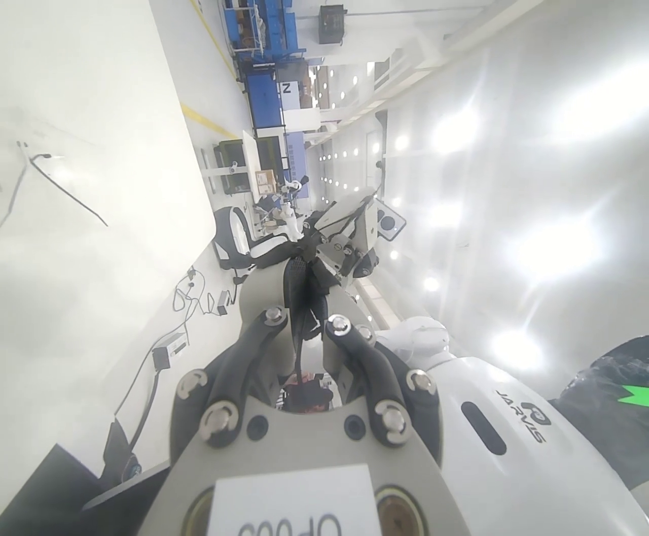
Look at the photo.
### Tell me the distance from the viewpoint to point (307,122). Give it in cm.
582 cm

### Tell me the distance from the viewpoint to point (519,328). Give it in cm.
344 cm

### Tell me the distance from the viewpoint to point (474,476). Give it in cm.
30 cm

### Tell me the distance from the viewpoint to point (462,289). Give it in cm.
420 cm

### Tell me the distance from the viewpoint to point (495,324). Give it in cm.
375 cm

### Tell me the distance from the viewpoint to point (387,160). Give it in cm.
559 cm

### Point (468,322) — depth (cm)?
417 cm

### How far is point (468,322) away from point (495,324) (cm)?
45 cm

